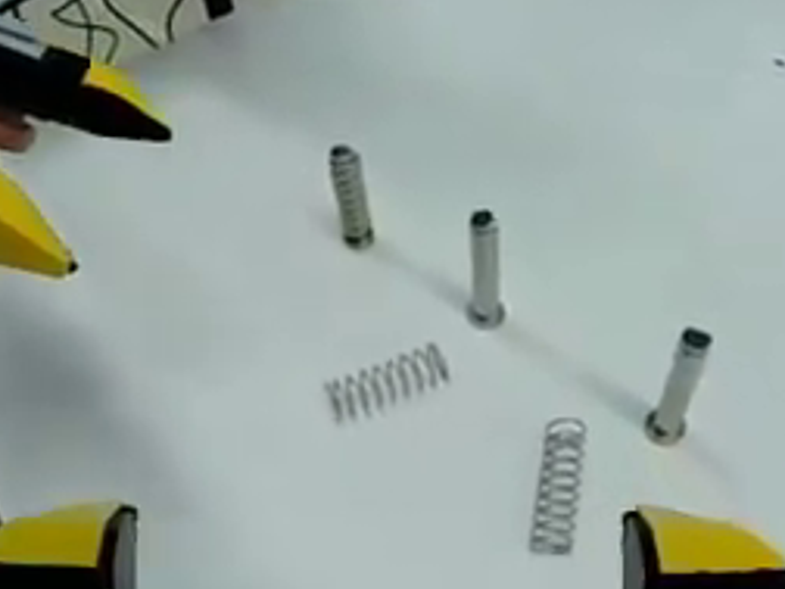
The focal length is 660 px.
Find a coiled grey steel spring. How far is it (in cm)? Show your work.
Position in the image: (378, 387)
Endpoints: (332, 405), (446, 361)
Span in the image = √((446 − 332)² + (405 − 361)²) = 122 px
True span ≈ 5.3 cm
Depth = focal length × true span / span in the image = 660 × 5.3 / 122 = 28.7 cm
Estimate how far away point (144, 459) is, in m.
0.266
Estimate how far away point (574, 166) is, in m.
0.378
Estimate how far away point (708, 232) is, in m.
0.318
